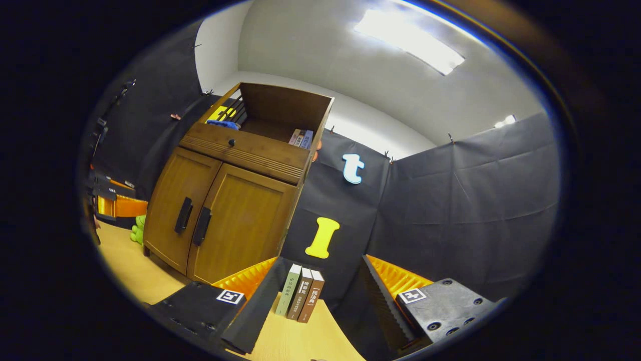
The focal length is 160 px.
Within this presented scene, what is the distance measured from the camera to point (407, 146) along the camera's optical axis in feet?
6.855

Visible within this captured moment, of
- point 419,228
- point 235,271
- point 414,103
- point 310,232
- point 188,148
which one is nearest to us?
point 235,271

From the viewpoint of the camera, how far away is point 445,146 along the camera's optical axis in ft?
2.798

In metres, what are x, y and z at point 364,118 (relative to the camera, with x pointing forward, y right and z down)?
(2.045, 0.595, -1.043)

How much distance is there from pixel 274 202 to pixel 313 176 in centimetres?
68.6

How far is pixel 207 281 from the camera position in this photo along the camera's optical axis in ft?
1.108

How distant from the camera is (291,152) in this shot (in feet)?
1.794

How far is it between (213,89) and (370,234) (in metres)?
2.086

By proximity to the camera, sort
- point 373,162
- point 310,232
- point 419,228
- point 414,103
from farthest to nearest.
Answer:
point 414,103 → point 373,162 → point 310,232 → point 419,228

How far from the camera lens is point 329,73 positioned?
71.39 inches

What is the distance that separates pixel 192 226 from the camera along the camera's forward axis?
1.274 feet

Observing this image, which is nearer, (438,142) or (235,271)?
(235,271)

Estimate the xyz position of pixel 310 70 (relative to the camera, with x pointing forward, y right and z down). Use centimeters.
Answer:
(183.3, -17.5, -190.2)

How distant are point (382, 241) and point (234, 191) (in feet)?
3.094

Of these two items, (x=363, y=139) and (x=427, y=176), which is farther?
(x=363, y=139)

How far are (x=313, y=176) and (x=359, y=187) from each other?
362 mm

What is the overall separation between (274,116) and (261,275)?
110.1cm

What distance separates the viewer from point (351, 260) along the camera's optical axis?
1.015 metres

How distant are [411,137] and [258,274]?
9.014 ft

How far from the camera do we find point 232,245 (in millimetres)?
403

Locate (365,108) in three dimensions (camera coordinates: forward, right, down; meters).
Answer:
(2.155, 0.662, -1.306)

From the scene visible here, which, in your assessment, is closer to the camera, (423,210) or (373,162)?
(423,210)

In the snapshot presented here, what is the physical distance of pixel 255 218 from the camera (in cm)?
44.6
